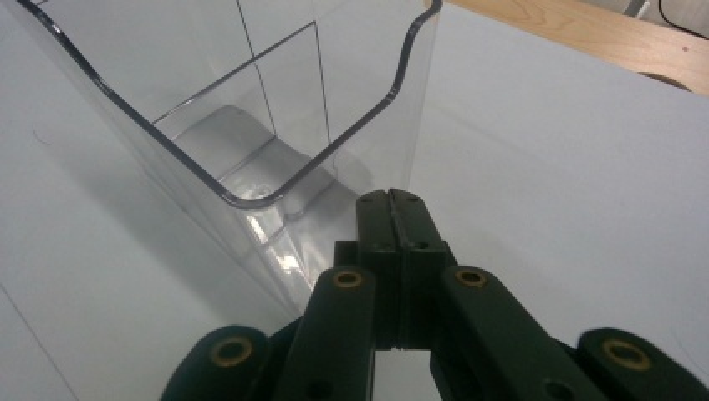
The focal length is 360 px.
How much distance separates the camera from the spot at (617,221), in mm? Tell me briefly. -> Relative to the camera, the spot at (617,221) sits at a depth of 161 mm.
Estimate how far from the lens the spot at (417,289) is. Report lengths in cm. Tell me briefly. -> In camera coordinates, the spot at (417,289) has a depth of 7.8 cm.
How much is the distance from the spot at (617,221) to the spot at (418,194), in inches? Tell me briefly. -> Measured in 3D, the distance from the spot at (617,221) to the spot at (418,194) is 3.5 in.
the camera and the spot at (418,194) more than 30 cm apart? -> no
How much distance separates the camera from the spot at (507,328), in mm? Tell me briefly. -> From where the picture was taken, the spot at (507,328) is about 58 mm away.
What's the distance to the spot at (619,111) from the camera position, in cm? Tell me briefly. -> The distance from the camera to the spot at (619,111) is 19.8 cm.
